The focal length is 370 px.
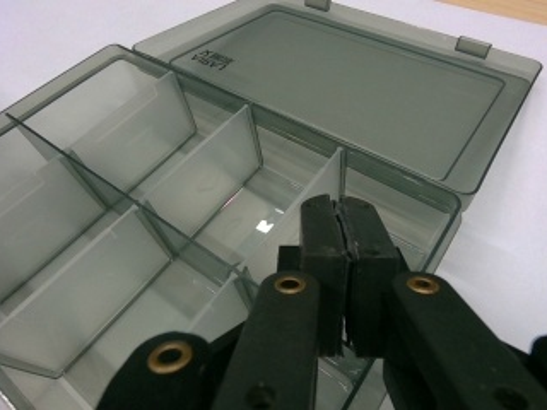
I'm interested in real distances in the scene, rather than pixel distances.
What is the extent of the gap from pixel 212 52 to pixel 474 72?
0.531 feet

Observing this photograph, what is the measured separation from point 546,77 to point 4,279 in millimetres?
304

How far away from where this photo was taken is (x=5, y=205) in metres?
0.153

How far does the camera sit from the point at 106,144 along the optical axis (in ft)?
0.577

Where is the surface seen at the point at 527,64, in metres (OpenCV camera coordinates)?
(0.148, -0.082, 0.204)

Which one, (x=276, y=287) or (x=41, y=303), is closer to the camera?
(x=276, y=287)

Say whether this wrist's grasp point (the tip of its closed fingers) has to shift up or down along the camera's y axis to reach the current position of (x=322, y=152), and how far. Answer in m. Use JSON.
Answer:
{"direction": "up", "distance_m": 0.031}

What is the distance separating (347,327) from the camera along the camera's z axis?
0.254ft

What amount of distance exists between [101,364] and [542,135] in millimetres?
237

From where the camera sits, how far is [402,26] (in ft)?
0.808

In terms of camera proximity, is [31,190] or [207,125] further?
[207,125]

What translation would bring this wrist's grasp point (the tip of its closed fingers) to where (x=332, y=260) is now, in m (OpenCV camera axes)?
(-0.006, 0.003, -0.038)

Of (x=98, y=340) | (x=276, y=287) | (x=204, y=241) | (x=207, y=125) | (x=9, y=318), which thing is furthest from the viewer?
(x=207, y=125)

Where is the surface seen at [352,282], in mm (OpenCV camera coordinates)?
(16, 16, 74)

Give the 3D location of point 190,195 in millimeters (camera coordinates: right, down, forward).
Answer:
(-35, -4, 162)

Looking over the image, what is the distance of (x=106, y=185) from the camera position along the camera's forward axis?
0.498 feet

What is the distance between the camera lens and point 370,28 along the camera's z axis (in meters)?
0.251

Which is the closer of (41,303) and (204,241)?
(41,303)

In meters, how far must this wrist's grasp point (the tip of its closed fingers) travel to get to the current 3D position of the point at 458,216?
0.048

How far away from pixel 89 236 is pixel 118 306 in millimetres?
46

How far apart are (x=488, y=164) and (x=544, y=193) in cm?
3.0

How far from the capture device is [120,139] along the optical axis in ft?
0.593

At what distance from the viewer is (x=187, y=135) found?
0.212 metres

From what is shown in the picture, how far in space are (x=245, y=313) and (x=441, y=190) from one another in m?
0.081

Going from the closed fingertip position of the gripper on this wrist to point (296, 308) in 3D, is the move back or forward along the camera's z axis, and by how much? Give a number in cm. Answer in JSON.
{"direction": "back", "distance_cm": 4.9}

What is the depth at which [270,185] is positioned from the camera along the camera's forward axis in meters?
0.189

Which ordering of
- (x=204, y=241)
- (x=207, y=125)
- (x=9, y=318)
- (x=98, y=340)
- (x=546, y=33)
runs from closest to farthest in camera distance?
(x=9, y=318) < (x=98, y=340) < (x=204, y=241) < (x=207, y=125) < (x=546, y=33)
